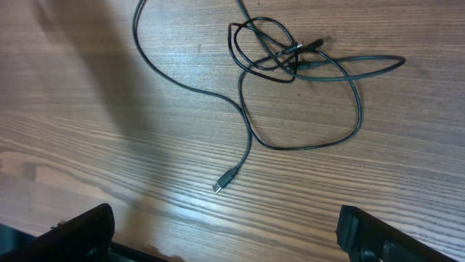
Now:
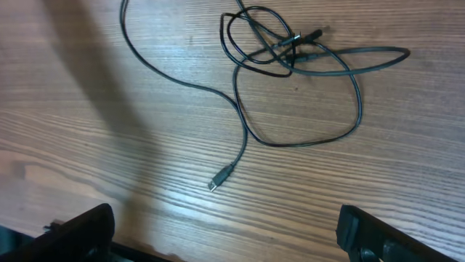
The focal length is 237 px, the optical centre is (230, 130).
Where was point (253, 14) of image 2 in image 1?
[258, 24]
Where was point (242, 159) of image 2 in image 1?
[246, 162]
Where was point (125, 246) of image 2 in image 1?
[130, 248]
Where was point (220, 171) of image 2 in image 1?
[225, 173]
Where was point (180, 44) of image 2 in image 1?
[189, 51]
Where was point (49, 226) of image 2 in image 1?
[55, 227]
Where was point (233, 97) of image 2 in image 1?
[238, 102]
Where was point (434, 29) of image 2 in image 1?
[429, 39]
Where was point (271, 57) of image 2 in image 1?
[275, 64]
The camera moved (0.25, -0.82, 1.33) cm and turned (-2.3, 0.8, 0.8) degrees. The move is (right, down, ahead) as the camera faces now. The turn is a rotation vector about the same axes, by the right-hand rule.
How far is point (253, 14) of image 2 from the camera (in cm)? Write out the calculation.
Match in image 1: (258, 24)
Lens distortion: small
Without the rotation = (258, 24) rotated by (2.3, -0.8, -0.8) degrees = (254, 12)
Parallax in y = 12 - 14 = -2 px, too small to triangulate
Depth: about 28.1 cm
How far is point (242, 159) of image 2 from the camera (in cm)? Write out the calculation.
Match in image 1: (246, 162)
Lens distortion: small
Without the rotation = (246, 162) rotated by (2.3, -0.8, -0.8) degrees = (243, 152)
Parallax in y = 152 - 159 = -7 px, too small to triangulate
Depth: about 32.2 cm
